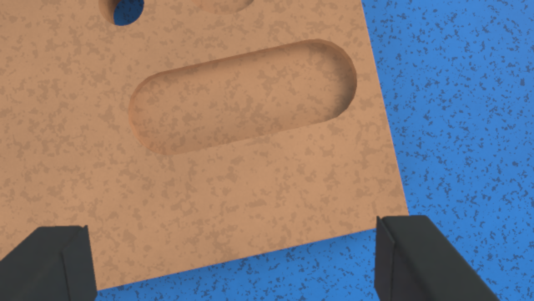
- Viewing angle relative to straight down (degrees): 1
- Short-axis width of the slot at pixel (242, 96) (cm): 3.1
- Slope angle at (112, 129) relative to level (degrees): 0
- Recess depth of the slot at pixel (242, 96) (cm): 0.6
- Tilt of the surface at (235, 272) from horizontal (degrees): 0
